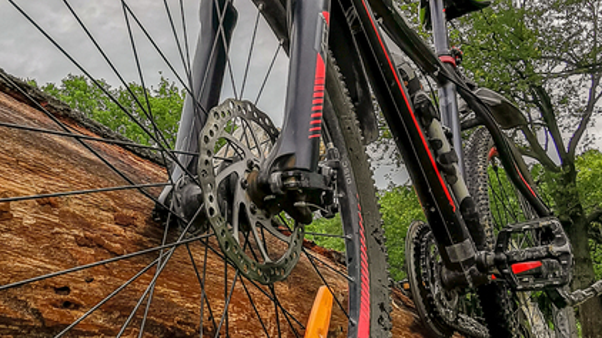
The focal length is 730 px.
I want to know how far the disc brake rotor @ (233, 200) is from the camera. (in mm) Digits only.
588
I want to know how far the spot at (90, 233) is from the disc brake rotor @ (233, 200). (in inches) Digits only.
6.2
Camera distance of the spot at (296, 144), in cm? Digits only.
56.3
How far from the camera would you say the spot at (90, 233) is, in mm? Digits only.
666
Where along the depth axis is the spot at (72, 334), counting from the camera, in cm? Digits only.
60.6
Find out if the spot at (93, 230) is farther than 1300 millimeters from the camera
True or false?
false
